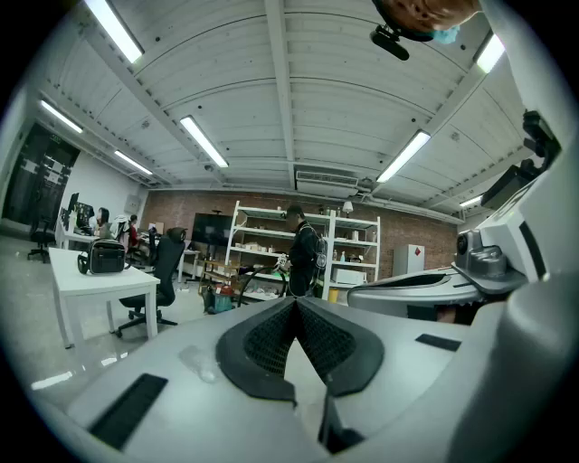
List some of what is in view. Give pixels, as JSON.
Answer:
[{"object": "black bag", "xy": [107, 255]}]

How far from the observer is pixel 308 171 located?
2722 millimetres

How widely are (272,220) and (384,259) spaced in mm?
2951

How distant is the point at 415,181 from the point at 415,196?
2.658 ft

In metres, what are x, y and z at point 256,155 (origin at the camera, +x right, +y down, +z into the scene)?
(-0.720, -1.506, 2.494)

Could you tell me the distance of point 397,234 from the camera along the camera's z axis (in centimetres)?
310.4

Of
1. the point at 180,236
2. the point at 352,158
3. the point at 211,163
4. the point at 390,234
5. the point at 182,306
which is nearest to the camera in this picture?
the point at 180,236

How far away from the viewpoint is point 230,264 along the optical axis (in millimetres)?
2629

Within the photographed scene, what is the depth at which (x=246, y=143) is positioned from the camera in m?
2.152

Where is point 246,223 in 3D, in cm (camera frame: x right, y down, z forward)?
(-113.4, -17.6, 327.7)

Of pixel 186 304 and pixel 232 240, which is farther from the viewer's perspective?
pixel 232 240

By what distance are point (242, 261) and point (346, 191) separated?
2.873 meters

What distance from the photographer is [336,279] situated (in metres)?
2.320

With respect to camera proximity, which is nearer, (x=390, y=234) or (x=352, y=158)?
(x=352, y=158)

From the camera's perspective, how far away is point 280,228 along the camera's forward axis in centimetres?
323.4

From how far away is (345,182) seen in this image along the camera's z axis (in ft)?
8.726

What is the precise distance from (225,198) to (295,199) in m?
1.906

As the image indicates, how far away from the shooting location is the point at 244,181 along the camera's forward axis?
3.558m
